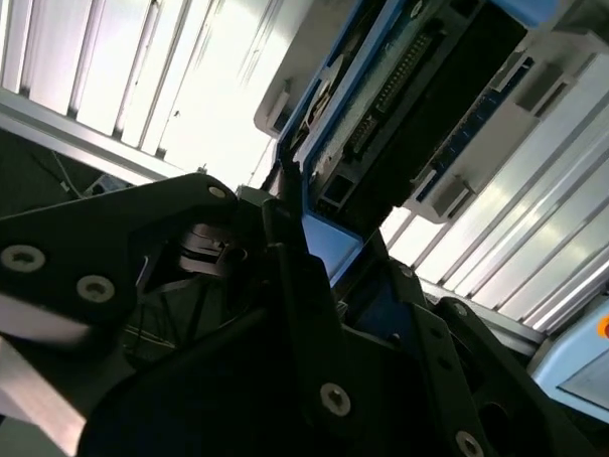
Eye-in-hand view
Checking point column 174, row 5 against point column 405, row 121, the one with less depth is point column 405, row 121.
Checking point column 507, row 82 against point column 456, row 368, the one with less depth is point column 456, row 368.
Point column 401, row 141 lies at roughly 10.7 cm from the camera.
Measured from the camera, point column 598, row 222 is 40.1 cm away.
The camera is separated from point column 212, row 166 by 36.7 cm.
